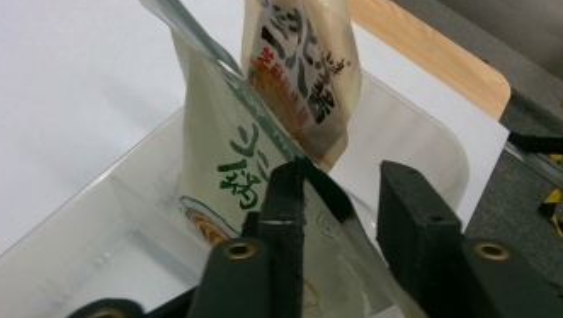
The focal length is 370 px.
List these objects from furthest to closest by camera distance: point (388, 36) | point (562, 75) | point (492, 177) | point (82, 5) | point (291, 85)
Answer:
point (562, 75) > point (492, 177) > point (388, 36) > point (82, 5) > point (291, 85)

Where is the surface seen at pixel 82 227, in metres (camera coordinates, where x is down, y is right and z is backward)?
(0.034, -0.099, -0.192)

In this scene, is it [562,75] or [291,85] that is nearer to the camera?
[291,85]

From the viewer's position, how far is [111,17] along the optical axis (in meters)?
0.300

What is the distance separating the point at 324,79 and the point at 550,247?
3.838 ft

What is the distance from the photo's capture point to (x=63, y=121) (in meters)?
0.252

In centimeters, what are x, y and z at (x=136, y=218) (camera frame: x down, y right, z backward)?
(3.4, -8.1, -21.5)

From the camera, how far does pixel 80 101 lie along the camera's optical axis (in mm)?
261

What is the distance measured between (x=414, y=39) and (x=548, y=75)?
4.270ft

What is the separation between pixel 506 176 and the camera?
1088 millimetres

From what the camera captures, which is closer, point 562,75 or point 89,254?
point 89,254

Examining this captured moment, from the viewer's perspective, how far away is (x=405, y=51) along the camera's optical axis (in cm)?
36.9

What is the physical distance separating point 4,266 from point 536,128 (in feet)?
4.677

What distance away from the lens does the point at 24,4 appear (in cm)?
29.3

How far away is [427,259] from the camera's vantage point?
0.239ft

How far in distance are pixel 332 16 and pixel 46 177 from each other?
0.202 m

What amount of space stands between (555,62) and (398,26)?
139.2 cm

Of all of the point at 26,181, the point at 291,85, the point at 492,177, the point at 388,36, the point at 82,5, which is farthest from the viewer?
the point at 492,177

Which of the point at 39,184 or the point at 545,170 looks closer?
the point at 39,184

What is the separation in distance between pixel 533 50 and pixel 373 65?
1.440 metres

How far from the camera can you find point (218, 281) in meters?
0.062

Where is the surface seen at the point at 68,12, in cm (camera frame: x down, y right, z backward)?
(-11.2, -16.1, -29.6)

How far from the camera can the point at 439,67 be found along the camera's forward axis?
0.367 metres
